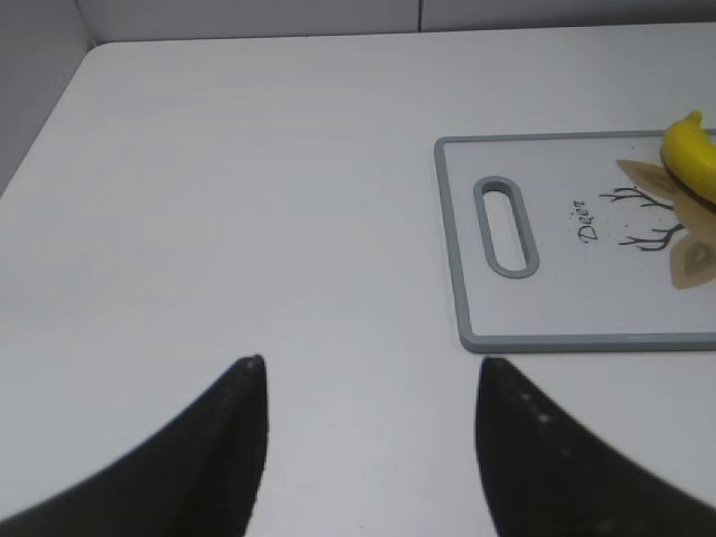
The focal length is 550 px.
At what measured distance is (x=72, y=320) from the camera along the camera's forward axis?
40.2 cm

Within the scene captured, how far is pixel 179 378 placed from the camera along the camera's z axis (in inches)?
14.55

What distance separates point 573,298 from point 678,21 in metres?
0.459

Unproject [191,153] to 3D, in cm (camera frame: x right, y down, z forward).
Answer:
(-16.0, -9.3, 52.1)

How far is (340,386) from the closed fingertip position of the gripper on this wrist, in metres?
0.249

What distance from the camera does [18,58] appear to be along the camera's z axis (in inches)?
20.40

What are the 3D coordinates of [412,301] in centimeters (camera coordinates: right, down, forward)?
(3.8, 3.7, 40.4)

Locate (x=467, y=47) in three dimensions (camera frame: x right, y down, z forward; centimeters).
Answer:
(12.1, -23.2, 62.8)

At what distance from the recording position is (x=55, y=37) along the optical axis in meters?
0.581

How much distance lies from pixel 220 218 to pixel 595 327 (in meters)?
0.303

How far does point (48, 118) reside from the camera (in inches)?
22.21

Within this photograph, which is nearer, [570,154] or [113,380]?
[113,380]

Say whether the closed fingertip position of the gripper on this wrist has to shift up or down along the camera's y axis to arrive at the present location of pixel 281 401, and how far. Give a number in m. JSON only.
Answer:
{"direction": "down", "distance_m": 0.064}

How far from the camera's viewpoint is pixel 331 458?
332 mm

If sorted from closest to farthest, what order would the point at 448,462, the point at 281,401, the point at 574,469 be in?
the point at 574,469, the point at 448,462, the point at 281,401

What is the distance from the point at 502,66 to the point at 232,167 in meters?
0.314

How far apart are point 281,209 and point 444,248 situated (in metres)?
0.143

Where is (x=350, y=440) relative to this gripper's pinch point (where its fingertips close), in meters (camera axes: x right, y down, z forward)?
(-0.008, 0.083, 0.218)

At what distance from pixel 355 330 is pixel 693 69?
47.2cm

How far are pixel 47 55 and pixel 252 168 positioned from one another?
0.260m

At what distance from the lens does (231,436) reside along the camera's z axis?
3.64 inches

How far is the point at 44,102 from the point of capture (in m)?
0.559

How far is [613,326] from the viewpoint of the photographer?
0.381 m

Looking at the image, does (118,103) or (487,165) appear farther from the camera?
(118,103)

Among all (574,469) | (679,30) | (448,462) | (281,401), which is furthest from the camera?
(679,30)

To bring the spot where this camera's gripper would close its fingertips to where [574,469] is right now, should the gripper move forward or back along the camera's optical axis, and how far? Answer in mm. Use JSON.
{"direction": "back", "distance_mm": 44}
